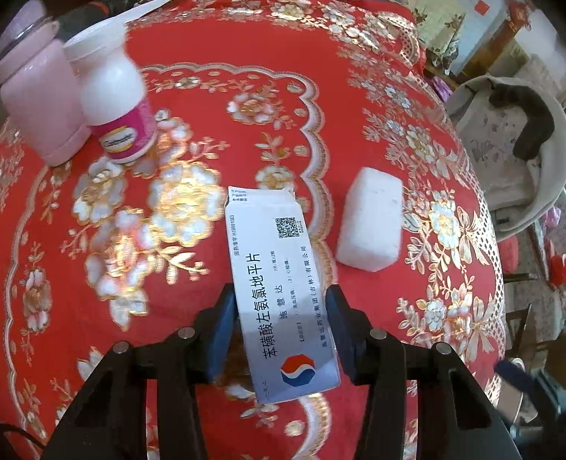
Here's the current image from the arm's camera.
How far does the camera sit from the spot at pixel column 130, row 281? approximately 11.5 cm
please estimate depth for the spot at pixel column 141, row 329 approximately 10.6 cm
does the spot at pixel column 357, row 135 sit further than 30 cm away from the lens no
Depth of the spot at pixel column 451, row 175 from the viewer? approximately 22.2 cm
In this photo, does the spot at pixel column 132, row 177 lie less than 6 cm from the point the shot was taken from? no
